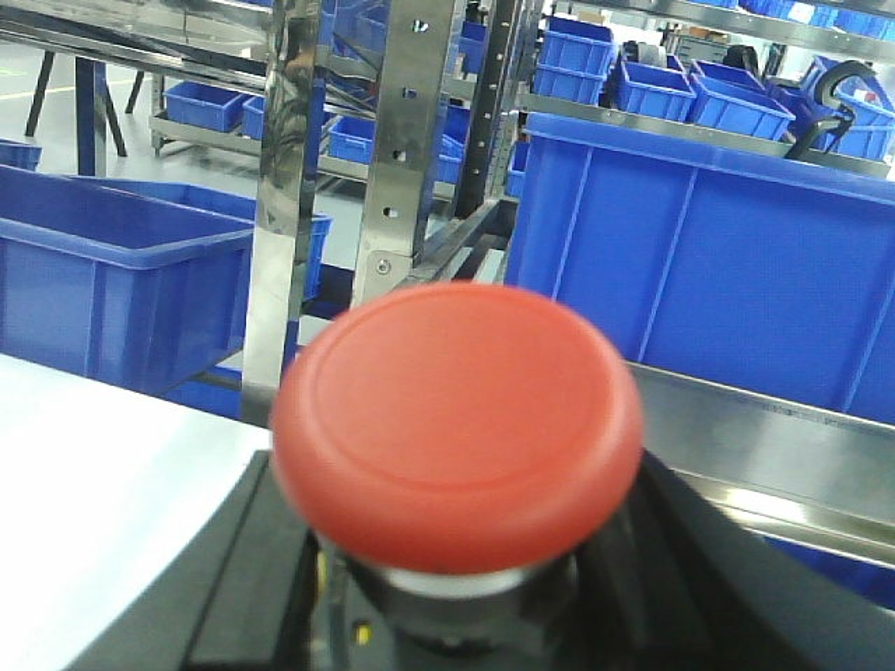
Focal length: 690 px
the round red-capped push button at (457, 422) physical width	4.3 cm
